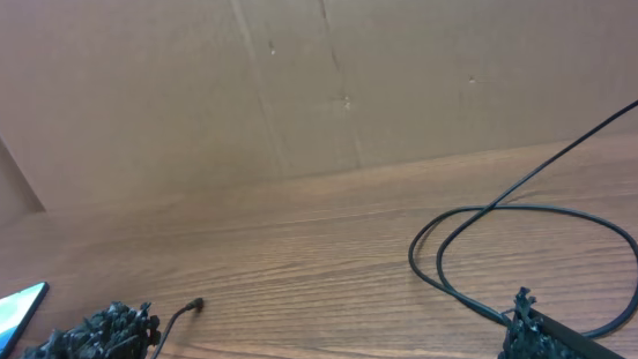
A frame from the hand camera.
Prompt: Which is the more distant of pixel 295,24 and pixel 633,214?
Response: pixel 295,24

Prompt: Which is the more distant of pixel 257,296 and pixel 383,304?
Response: pixel 257,296

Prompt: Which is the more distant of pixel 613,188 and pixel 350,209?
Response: pixel 350,209

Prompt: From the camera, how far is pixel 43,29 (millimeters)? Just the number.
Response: 711

